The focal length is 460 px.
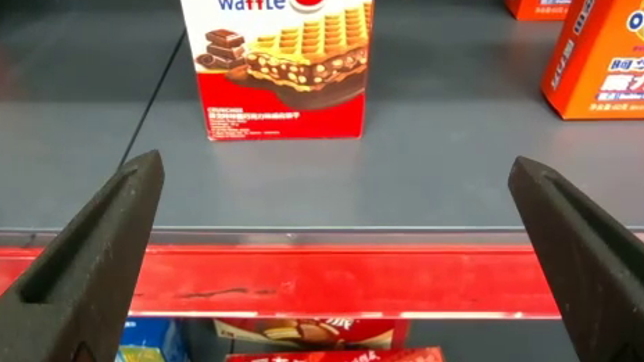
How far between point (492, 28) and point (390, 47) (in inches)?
4.16

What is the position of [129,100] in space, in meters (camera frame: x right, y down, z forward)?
(-0.139, -0.058, 0.321)

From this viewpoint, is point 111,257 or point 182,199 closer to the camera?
point 111,257

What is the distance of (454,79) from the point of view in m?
0.348

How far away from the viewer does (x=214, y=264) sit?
23.4 cm

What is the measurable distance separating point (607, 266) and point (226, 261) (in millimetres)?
182

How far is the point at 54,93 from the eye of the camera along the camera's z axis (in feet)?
1.082

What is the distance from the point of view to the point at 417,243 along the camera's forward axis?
23.3cm

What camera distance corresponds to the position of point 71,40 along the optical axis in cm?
39.2

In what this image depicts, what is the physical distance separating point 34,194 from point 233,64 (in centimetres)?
13.8

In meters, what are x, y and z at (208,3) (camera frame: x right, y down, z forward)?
(-0.060, -0.095, 0.239)

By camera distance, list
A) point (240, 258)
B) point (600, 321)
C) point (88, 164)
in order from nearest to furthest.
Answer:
1. point (600, 321)
2. point (240, 258)
3. point (88, 164)

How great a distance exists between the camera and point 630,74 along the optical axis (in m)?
0.282

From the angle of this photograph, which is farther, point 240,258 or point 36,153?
point 36,153

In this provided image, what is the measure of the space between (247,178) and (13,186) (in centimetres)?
13.9

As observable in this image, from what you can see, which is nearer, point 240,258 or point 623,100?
point 240,258

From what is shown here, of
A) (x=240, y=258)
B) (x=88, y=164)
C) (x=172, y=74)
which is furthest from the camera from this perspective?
(x=172, y=74)

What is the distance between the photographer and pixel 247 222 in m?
0.239

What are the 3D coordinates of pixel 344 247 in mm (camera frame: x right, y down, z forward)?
(11, 34, 231)

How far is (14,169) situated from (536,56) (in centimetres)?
39.3

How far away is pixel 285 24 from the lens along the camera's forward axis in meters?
0.246

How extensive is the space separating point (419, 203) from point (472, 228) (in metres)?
0.031

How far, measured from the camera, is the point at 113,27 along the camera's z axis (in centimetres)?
40.9
